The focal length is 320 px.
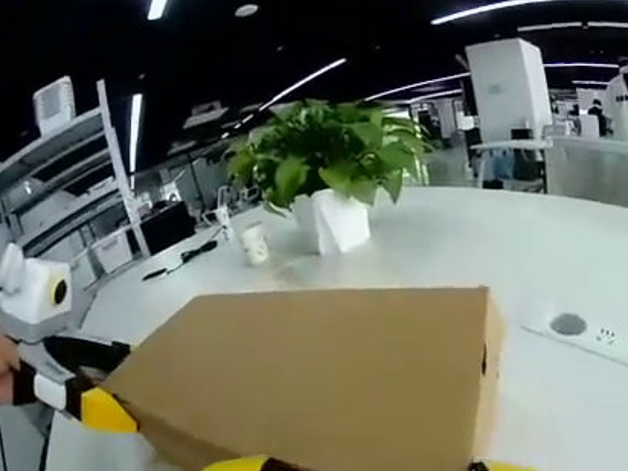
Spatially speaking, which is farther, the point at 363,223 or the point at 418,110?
the point at 418,110

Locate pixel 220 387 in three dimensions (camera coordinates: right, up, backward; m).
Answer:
(-0.058, -0.085, -0.167)

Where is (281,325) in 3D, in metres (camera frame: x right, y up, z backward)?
(-0.023, -0.060, -0.212)

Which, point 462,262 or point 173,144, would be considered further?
point 173,144

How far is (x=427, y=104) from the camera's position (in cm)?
573.0

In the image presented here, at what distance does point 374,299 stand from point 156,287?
0.82 metres

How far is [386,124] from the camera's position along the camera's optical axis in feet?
1.81

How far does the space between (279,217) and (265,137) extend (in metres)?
0.72

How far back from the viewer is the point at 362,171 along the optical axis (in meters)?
0.55

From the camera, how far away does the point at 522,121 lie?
4.14 metres

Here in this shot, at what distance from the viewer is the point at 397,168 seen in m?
0.55

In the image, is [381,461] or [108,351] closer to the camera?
[381,461]

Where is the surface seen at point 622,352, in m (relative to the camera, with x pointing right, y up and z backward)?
(0.277, -0.088, -0.176)

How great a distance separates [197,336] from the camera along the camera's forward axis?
0.24m

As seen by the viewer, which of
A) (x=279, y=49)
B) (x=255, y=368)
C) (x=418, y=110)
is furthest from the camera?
(x=418, y=110)

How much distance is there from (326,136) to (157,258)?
1083 millimetres

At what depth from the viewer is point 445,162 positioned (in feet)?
16.75

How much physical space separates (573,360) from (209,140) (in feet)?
23.34

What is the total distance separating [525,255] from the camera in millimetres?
413

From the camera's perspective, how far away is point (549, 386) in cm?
18.3

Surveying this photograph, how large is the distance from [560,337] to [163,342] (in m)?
0.37

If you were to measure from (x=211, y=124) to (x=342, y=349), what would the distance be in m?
7.06

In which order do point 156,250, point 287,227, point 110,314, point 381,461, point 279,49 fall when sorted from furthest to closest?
point 279,49 → point 156,250 → point 287,227 → point 110,314 → point 381,461
